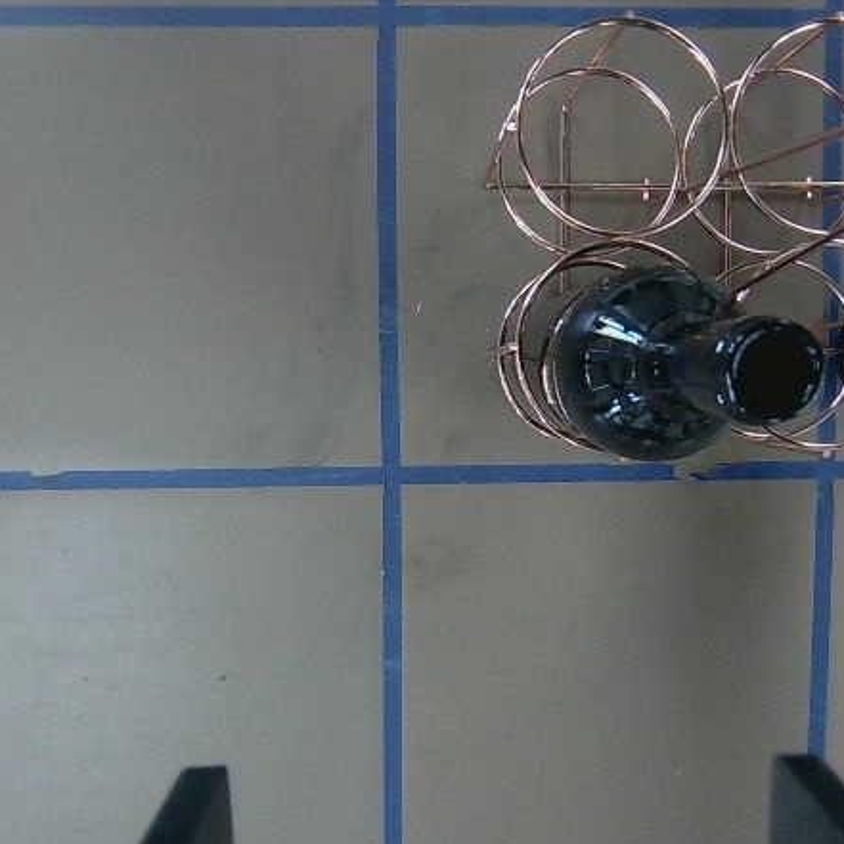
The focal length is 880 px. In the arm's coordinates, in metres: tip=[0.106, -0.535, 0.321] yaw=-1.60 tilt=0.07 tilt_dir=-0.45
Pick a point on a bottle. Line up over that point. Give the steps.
Bottle: at (651, 366)
Where the gripper would land: (436, 546)
Error right in the picture ~ 0.066 m
Error up in the picture ~ 0.083 m
Picture right, in the arm's axes = (cos(yaw), sin(yaw)) = (cos(-1.60), sin(-1.60)) = (-0.029, -1.000)
Picture up, in the arm's axes = (-sin(yaw), cos(yaw)) = (1.000, -0.029)
Move = error right * picture right + error up * picture up = 0.066 * (-0.029, -1.000) + 0.083 * (1.000, -0.029) = (0.081, -0.068) m
New position = tip + move = (0.106, -0.535) + (0.081, -0.068) = (0.187, -0.603) m
Distance to move = sqrt(0.081**2 + (-0.068)**2) = 0.106 m
Lined up to begin with (within 0.02 m)? 0.106 >= 0.02, so no
